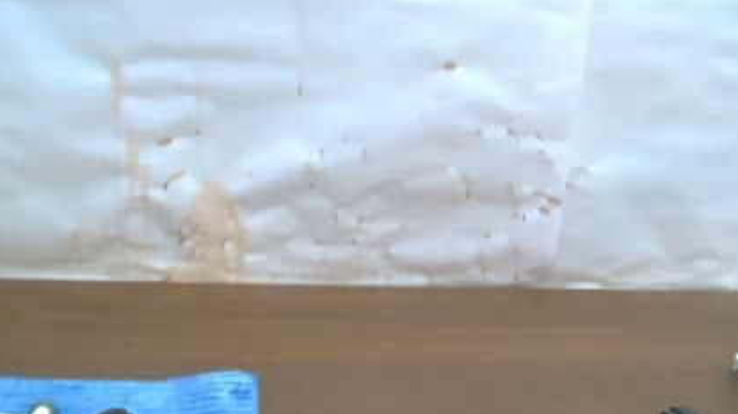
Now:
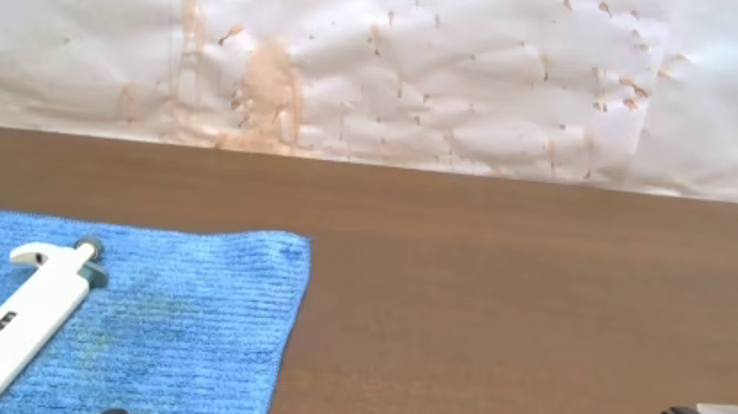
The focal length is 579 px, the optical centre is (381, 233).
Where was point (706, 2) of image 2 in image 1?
[598, 122]
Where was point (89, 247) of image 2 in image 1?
[44, 411]
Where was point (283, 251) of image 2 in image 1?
[233, 391]
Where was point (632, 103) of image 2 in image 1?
[547, 211]
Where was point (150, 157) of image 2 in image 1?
[101, 298]
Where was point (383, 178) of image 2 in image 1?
[326, 299]
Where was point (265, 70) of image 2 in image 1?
[209, 207]
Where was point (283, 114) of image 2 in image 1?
[228, 245]
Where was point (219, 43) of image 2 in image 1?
[164, 187]
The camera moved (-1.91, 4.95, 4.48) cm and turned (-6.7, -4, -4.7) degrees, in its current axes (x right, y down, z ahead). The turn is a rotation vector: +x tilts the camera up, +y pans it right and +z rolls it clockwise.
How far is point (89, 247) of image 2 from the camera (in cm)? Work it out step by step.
Same point in image 1: (44, 411)
Lens distortion: small
Without the rotation = (44, 411) rotated by (6.7, 4, 4.7) degrees = (94, 310)
Parallax in y = 310 - 247 = 63 px
Pixels from centre = 310 - 233 = 77 px
Depth = (focal length * move down - pixels from centre * move ahead) / parallax = (579 * 4.95 - 77 * 4.48) / 63 = (2866.05 - 344.96) / 63 = 2521.09 / 63 = 40.0 cm
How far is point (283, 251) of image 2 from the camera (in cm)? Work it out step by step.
Same point in image 1: (233, 391)
Lens distortion: small
Without the rotation = (233, 391) rotated by (6.7, 4, 4.7) degrees = (269, 308)
Parallax in y = 308 - 251 = 57 px
Pixels from centre = 308 - 233 = 75 px
Depth = (focal length * move down - pixels from centre * move ahead) / parallax = (579 * 4.95 - 75 * 4.48) / 57 = (2866.05 - 336) / 57 = 2530.05 / 57 = 44.4 cm
